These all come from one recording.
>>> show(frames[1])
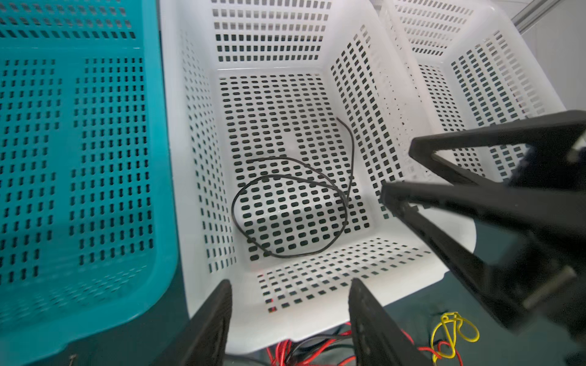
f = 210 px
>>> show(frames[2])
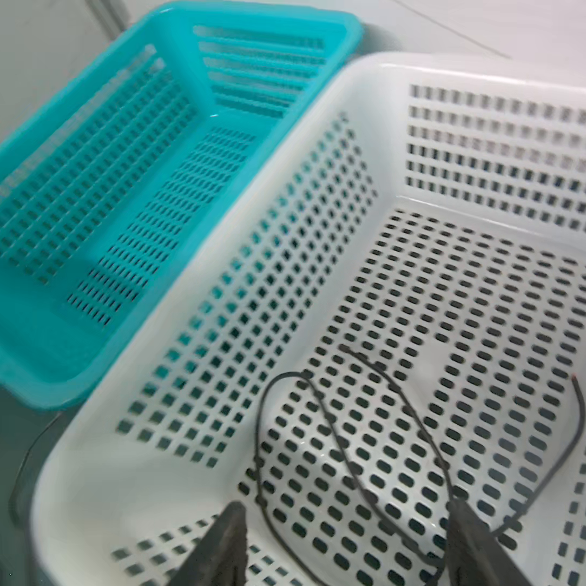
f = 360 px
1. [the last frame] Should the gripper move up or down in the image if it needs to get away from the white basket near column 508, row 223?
down
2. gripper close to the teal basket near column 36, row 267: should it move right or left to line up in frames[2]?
left
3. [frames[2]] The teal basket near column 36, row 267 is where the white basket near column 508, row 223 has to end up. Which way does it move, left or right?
left
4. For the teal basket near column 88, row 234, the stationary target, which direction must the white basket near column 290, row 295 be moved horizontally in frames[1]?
left
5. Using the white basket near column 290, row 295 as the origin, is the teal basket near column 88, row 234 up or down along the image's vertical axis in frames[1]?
up
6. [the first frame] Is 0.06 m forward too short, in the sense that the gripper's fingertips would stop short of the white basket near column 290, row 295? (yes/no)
no
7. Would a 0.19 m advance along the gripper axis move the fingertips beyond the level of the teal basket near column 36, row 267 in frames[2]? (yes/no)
no
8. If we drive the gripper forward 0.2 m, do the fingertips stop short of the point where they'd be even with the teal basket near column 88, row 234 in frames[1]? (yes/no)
no
